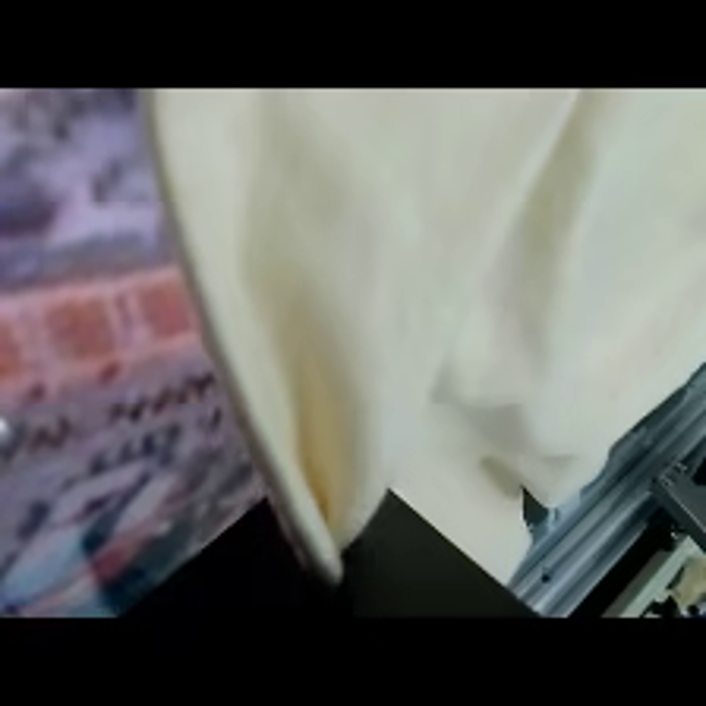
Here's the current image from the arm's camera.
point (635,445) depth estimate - 52.6 centimetres
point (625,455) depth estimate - 52.4 centimetres
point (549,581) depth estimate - 53.0 centimetres
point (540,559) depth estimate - 52.4 centimetres
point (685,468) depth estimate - 60.0 centimetres
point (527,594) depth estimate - 54.3 centimetres
